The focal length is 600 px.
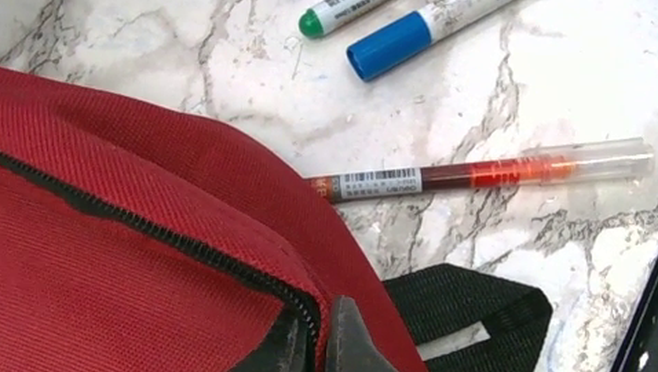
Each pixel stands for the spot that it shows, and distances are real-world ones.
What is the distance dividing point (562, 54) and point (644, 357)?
12.1cm

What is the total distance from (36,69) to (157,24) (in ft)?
0.18

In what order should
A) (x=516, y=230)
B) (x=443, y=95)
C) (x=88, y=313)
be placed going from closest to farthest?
(x=88, y=313)
(x=516, y=230)
(x=443, y=95)

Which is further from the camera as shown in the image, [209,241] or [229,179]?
[229,179]

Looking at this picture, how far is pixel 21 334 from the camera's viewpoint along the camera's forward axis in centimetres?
18.3

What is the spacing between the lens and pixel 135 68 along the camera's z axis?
261 mm

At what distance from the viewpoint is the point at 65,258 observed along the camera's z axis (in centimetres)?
18.4

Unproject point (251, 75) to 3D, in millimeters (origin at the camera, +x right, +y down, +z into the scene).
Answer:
(-32, -45, 253)

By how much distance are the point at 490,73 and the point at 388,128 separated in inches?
1.85

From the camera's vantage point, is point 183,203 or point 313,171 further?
point 313,171

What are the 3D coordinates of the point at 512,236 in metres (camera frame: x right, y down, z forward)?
(0.067, 0.018, 0.214)

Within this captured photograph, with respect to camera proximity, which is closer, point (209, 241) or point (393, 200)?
point (209, 241)

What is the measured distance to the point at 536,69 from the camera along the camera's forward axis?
0.24m

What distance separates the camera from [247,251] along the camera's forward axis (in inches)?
5.29

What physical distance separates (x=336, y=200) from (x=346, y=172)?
1.4 cm

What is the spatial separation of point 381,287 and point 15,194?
119mm

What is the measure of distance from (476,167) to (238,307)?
101 millimetres

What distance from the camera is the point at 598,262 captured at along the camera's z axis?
207 mm

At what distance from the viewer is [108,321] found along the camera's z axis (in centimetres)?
17.9

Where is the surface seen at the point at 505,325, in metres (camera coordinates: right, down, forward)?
(0.061, 0.048, 0.201)

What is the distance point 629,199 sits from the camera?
0.21 meters

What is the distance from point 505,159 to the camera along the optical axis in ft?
0.71

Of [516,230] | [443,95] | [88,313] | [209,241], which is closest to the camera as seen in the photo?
[209,241]
